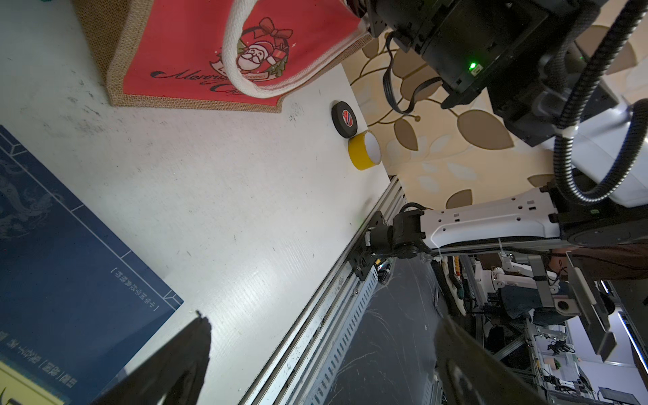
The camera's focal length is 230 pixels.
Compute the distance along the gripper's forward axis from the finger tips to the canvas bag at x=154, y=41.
18 centimeters.
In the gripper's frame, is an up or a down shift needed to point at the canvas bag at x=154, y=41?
Up.
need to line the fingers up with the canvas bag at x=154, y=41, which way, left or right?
Left.
